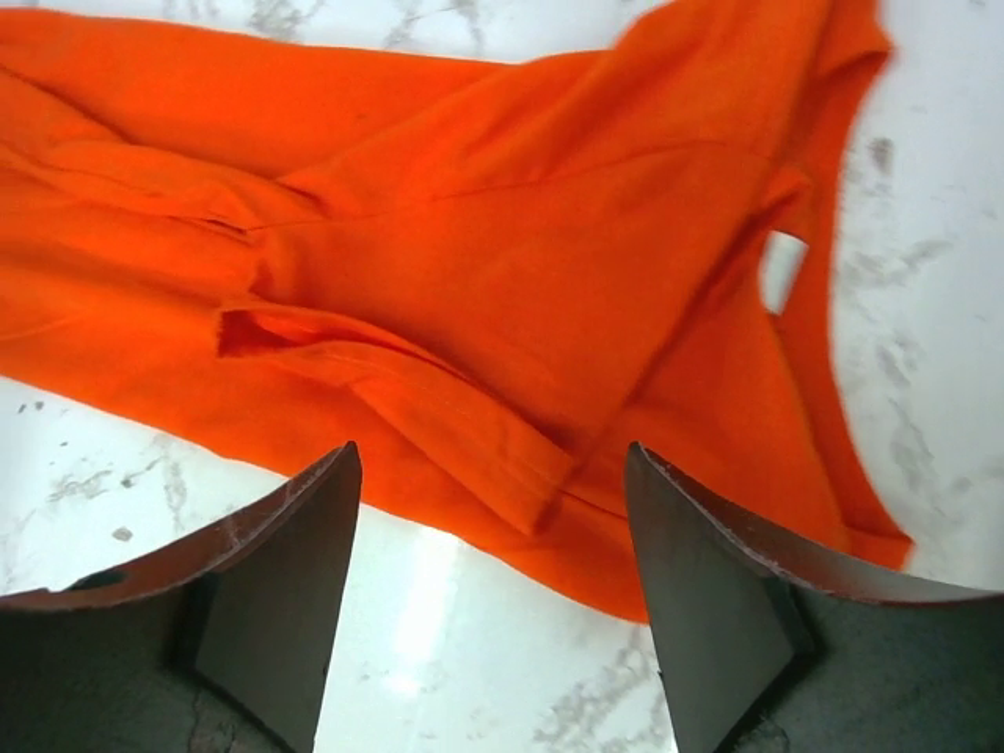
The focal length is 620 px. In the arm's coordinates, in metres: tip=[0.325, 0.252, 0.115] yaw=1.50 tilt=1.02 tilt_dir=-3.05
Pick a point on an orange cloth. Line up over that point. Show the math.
Orange cloth: pixel (280, 251)
Where the gripper would land: (550, 463)
Offset right in the picture ≈ -0.123 m
Offset up in the picture ≈ 0.095 m
Picture right, in the arm's axes = (cos(yaw), sin(yaw)) = (cos(1.50), sin(1.50)) = (0.071, 0.997)
Picture up, in the arm's axes = (-sin(yaw), cos(yaw)) = (-0.997, 0.071)
Move = offset right · picture right + offset up · picture up = -0.123 · (0.071, 0.997) + 0.095 · (-0.997, 0.071) = (-0.103, -0.116) m
Goal = tip + move = (0.325, 0.252) + (-0.103, -0.116) = (0.222, 0.136) m
Length of the move = √((-0.103)² + (-0.116)²) = 0.155 m
Lined up before moving (within 0.02 m)? 0.155 ≥ 0.02, so no
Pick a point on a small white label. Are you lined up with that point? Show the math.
Small white label: pixel (782, 258)
Where the gripper would land: (550, 463)
Offset right in the picture ≈ 0.083 m
Offset up in the picture ≈ 0.070 m
Picture right, in the arm's axes = (cos(yaw), sin(yaw)) = (cos(1.50), sin(1.50)) = (0.071, 0.997)
Picture up, in the arm's axes = (-sin(yaw), cos(yaw)) = (-0.997, 0.071)
Move = offset right · picture right + offset up · picture up = 0.083 · (0.071, 0.997) + 0.070 · (-0.997, 0.071) = (-0.064, 0.088) m
Goal = tip + move = (0.325, 0.252) + (-0.064, 0.088) = (0.261, 0.340) m
Length of the move = √((-0.064)² + 0.088²) = 0.109 m
Lined up (within 0.02 m)? 0.109 ≥ 0.02, so no
